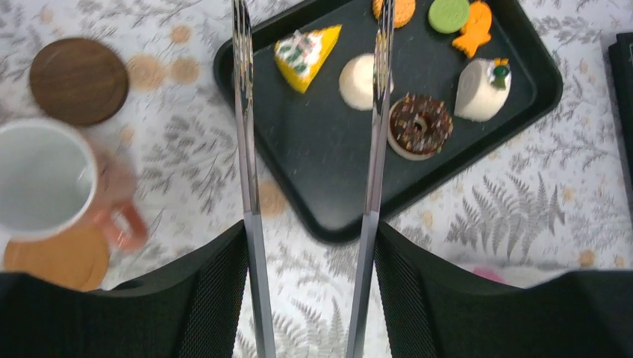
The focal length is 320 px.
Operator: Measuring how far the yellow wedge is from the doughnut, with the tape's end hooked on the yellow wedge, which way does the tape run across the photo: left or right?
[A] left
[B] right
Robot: [B] right
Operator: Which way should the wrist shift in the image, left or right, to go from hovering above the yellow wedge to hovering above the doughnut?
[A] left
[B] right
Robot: [B] right
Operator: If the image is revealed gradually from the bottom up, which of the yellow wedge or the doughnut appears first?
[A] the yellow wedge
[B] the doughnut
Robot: [B] the doughnut
